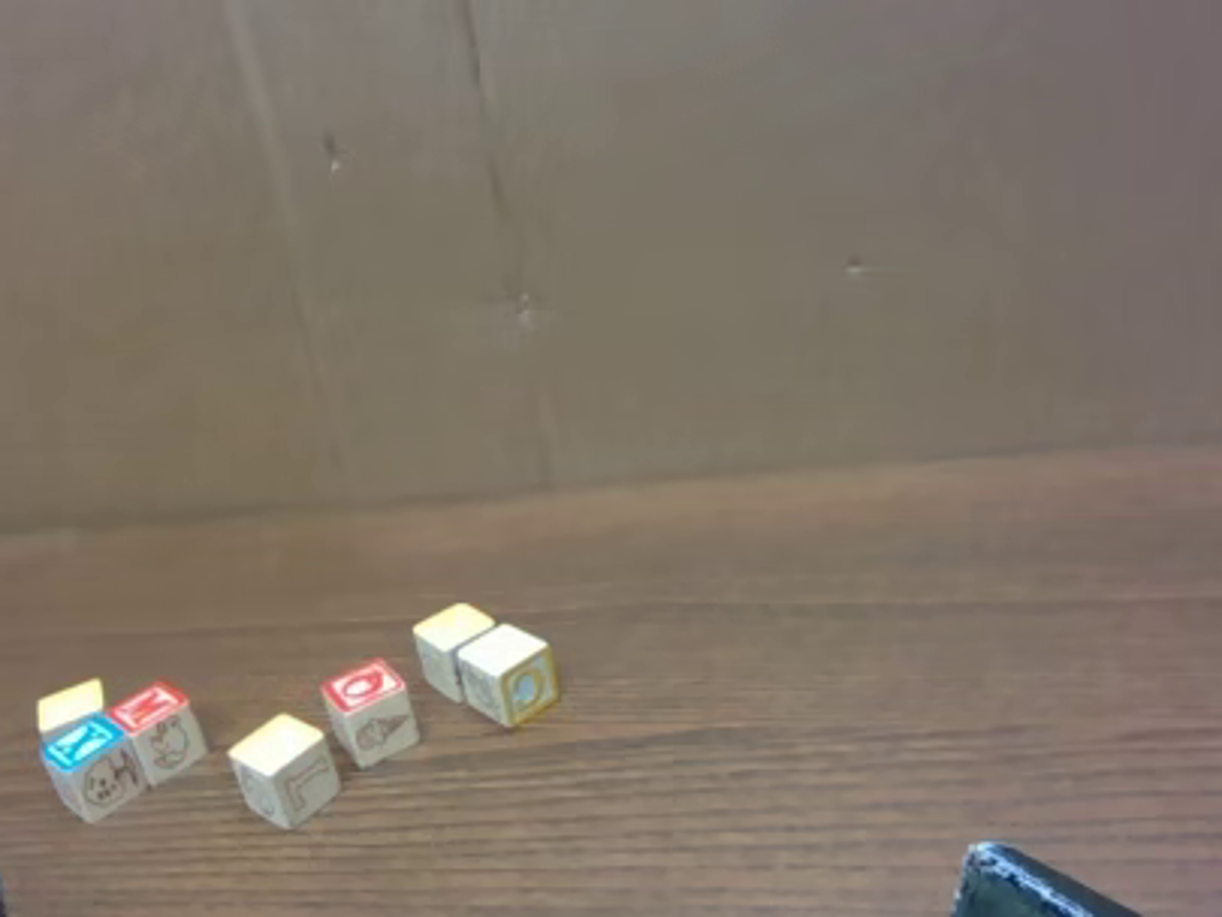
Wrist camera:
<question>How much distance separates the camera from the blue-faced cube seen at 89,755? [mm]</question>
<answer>417</answer>
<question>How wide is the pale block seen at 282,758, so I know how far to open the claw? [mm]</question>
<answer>41</answer>
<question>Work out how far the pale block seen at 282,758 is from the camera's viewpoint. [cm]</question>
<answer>38.8</answer>
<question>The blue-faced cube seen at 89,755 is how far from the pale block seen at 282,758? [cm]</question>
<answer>9.3</answer>
